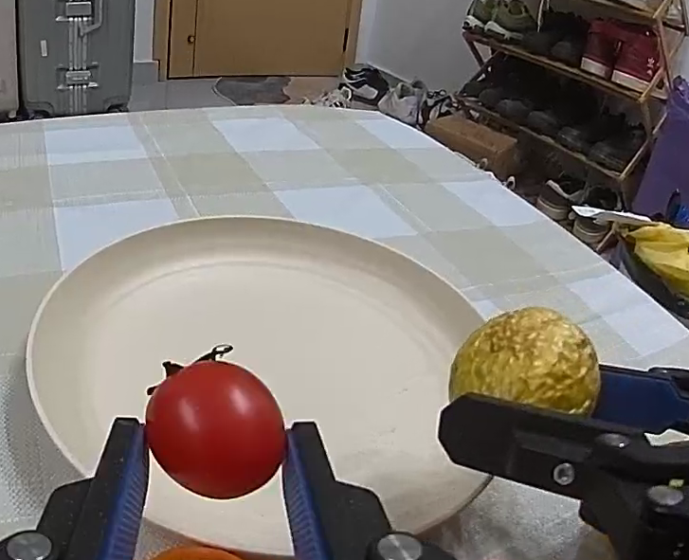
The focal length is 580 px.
need distance the surface at (x=126, y=124) to the surface at (x=473, y=210)
A) 371 mm
B) 558 mm
A
Looking at this photo, what's the depth of the surface at (x=76, y=126)?
A) 1172 mm
B) 2474 mm
C) 263 mm
D) 555 mm
D
Range to the surface at (x=379, y=66)?
A) 5979 mm
B) 4244 mm
C) 3013 mm
C
What's the camera's distance to the surface at (x=55, y=384)?
A) 2162 mm
B) 1038 mm
C) 498 mm
D) 239 mm
D
How far from the camera would you say the surface at (x=126, y=124) is?
A) 143 mm
B) 1163 mm
C) 288 mm
D) 579 mm
D
Work out whether the surface at (x=473, y=210) or the surface at (x=209, y=466) is the more distant one.
A) the surface at (x=209, y=466)
B) the surface at (x=473, y=210)
B
What is the depth value of the surface at (x=97, y=54)?
A) 912 mm
B) 1803 mm
C) 3566 mm
B
